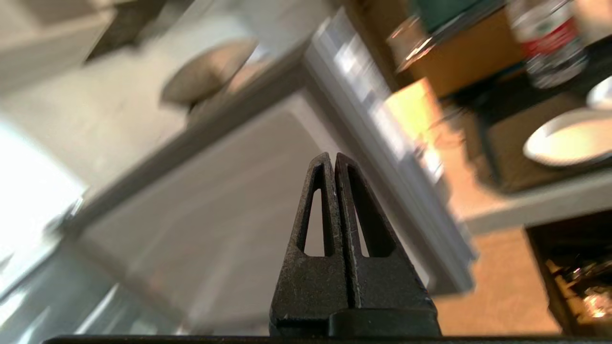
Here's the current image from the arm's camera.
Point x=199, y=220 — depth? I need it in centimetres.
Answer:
About 41.0 centimetres.
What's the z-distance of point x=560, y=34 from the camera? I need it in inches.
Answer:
About 18.8 inches.
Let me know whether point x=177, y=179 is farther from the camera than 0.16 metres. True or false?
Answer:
True.
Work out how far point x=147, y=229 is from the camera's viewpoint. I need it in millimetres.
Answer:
About 460 millimetres.
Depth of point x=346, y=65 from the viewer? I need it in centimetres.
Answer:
About 27.6 centimetres.
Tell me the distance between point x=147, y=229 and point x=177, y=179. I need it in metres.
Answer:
About 0.144 metres.
